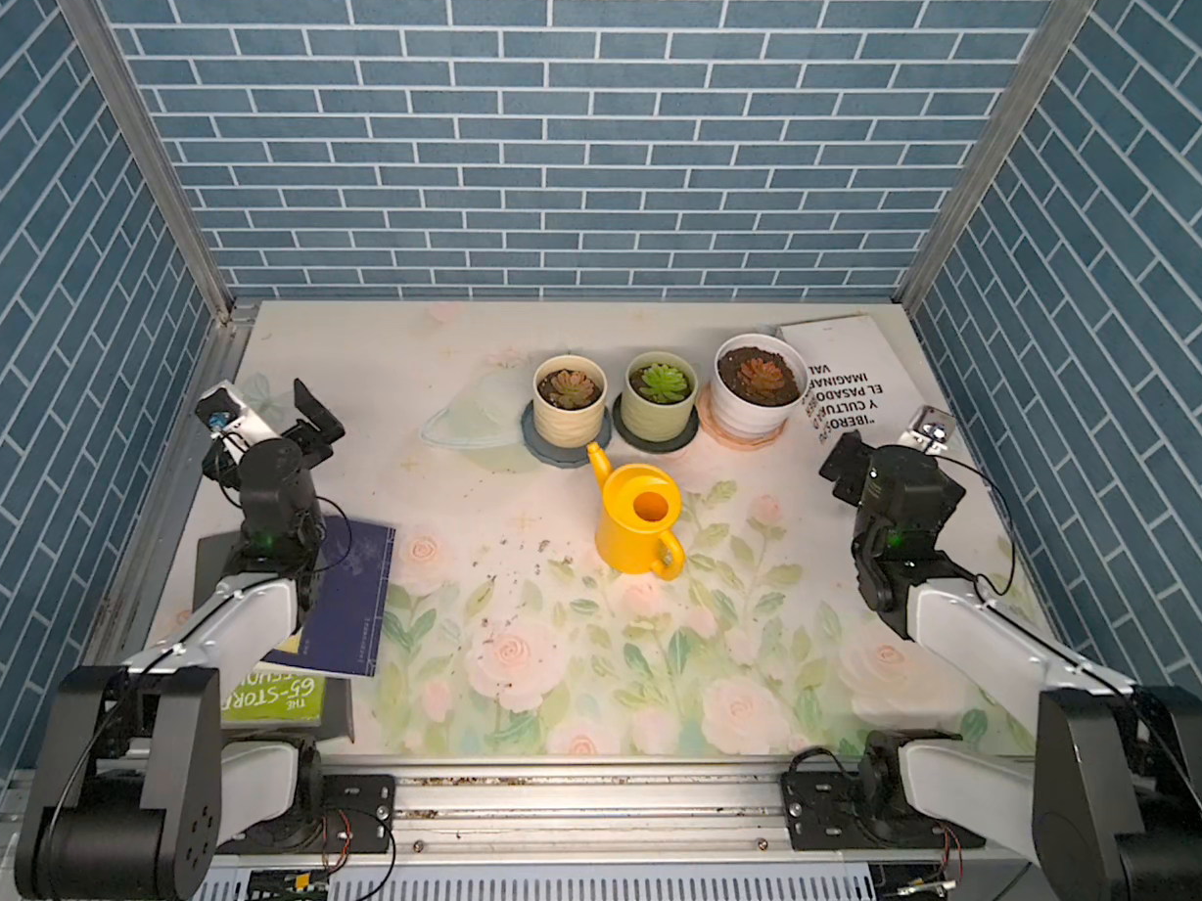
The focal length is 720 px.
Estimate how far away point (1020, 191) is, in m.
1.00
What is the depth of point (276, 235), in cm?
115.8
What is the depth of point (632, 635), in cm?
87.9
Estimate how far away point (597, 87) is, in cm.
97.2
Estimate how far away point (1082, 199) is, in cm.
88.1
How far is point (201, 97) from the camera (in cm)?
98.2
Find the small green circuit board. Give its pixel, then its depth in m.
(275, 887), 0.728 m
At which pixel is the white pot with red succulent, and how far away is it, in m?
(760, 383), 0.997 m
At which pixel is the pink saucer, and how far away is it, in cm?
(746, 443), 104.1 cm
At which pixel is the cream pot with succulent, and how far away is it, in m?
(571, 385), 1.010 m
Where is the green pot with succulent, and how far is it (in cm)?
(660, 387), 101.3 cm
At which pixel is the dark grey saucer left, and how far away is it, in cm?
(563, 456), 101.2 cm
